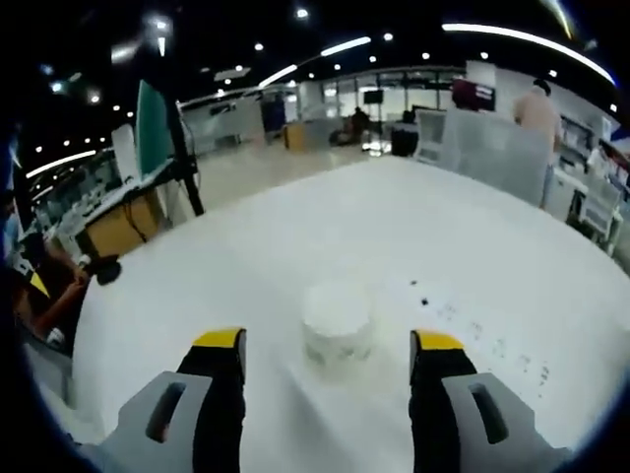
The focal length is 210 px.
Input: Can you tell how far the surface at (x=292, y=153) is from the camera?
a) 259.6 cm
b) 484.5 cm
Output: b)
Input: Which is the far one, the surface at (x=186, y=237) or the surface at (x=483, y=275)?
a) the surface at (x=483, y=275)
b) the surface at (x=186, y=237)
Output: b)
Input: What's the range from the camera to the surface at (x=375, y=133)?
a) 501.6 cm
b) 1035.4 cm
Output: a)
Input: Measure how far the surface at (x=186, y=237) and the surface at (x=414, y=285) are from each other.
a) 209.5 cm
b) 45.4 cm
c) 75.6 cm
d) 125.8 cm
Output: b)
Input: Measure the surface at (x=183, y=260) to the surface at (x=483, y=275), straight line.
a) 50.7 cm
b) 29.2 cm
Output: a)
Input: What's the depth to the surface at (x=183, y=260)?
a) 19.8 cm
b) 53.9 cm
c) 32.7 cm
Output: c)
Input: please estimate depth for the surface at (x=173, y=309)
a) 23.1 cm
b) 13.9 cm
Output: a)
